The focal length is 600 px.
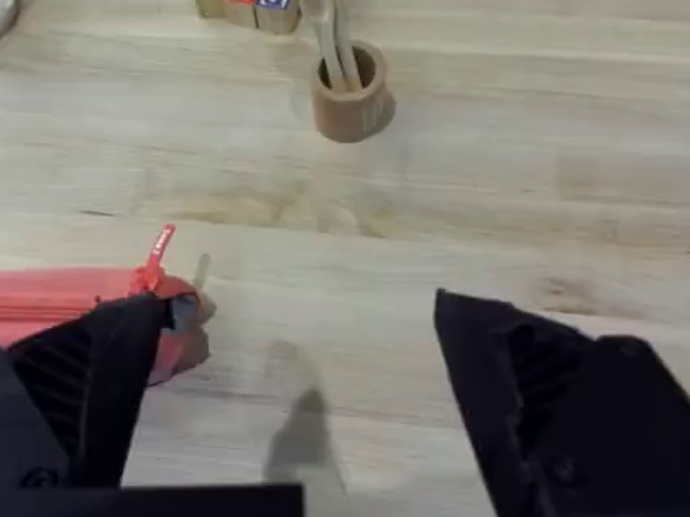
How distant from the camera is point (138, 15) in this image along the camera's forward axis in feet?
1.815

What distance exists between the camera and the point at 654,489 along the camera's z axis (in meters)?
0.107

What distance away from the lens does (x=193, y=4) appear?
0.557m

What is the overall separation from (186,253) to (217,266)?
1.10 inches

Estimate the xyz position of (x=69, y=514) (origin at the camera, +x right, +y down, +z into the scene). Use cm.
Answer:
(-4.4, 4.1, 9.3)

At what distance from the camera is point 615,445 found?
116mm

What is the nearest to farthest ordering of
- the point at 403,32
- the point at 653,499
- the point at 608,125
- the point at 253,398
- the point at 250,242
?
the point at 653,499 < the point at 253,398 < the point at 250,242 < the point at 608,125 < the point at 403,32

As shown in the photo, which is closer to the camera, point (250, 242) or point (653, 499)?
point (653, 499)

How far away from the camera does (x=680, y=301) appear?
17.61 inches

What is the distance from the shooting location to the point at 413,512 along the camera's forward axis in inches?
15.57

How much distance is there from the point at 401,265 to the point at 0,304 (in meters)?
0.277

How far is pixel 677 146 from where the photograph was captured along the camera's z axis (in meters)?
0.494

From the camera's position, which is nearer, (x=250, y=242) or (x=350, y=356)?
(x=350, y=356)

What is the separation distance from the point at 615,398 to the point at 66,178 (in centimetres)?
47.3

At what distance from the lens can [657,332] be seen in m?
0.439

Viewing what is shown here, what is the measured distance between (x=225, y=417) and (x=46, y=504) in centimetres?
33.3

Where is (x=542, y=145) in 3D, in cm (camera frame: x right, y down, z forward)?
(15.7, -9.1, 49.5)
